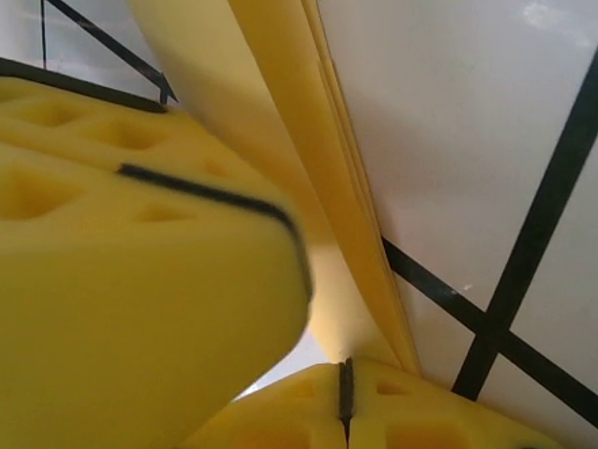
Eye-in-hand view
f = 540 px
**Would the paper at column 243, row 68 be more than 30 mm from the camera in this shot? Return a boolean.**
True

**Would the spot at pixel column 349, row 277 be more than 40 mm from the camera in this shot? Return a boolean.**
True

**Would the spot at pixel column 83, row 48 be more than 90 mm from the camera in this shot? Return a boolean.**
True

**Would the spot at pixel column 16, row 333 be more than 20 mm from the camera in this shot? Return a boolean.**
True

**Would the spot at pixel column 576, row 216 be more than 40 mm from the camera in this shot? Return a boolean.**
True

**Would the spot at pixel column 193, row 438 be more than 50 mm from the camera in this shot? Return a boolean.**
True

